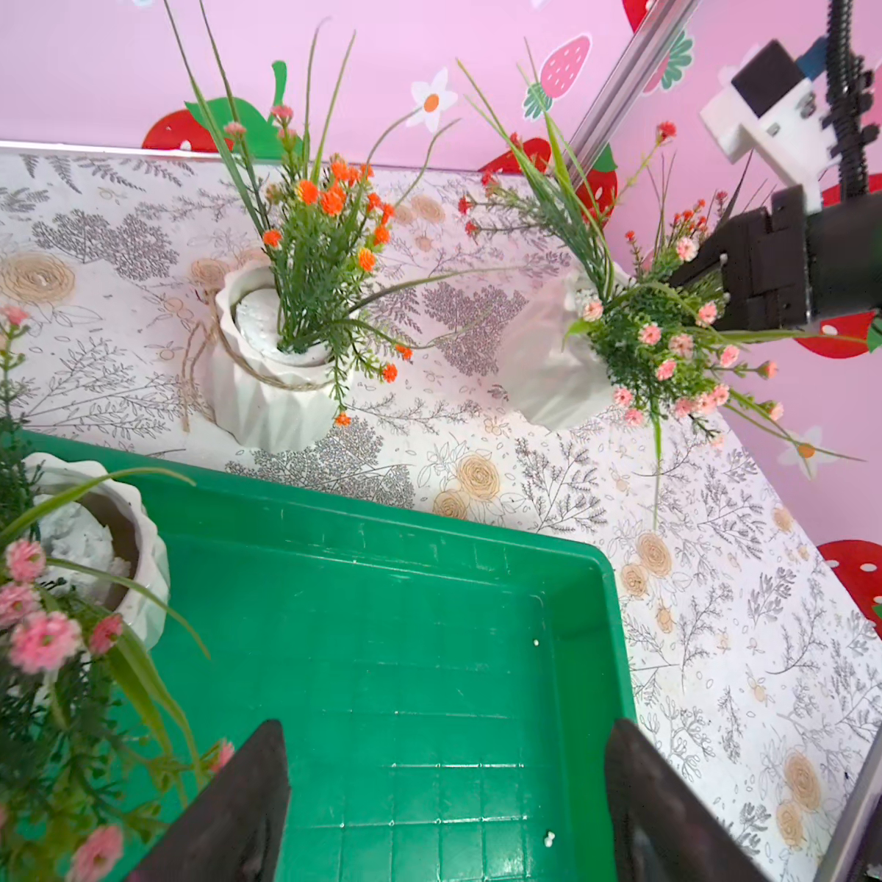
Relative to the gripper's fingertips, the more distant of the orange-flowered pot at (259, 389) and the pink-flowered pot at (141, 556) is the orange-flowered pot.
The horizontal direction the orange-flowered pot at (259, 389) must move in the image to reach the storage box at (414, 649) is right.
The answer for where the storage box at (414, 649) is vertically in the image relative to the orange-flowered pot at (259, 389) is down.
